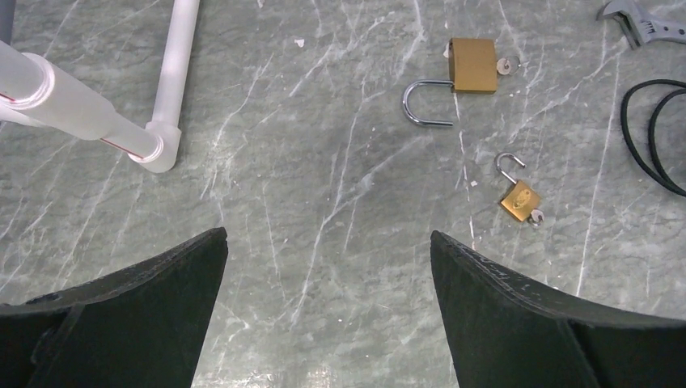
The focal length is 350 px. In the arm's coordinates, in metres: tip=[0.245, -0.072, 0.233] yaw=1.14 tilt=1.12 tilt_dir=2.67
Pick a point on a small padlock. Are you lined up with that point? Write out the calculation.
Small padlock: pixel (520, 201)
Going straight down, the gripper lands at: (317, 260)
Gap right in the image ≈ 0.217 m
Gap up in the image ≈ 0.066 m
Image right, in the arm's axes = (cos(yaw), sin(yaw)) = (cos(1.14), sin(1.14)) = (0.418, 0.909)
Image up, in the arm's axes = (-sin(yaw), cos(yaw)) = (-0.909, 0.418)
Move = gap right × image right + gap up × image up = 0.217 × (0.418, 0.909) + 0.066 × (-0.909, 0.418) = (0.031, 0.225) m
Goal = tip + move = (0.245, -0.072) + (0.031, 0.225) = (0.276, 0.153) m
Distance to move = √(0.031² + 0.225²) = 0.227 m
Lined up (within 0.02 m)? 0.227 ≥ 0.02, so no
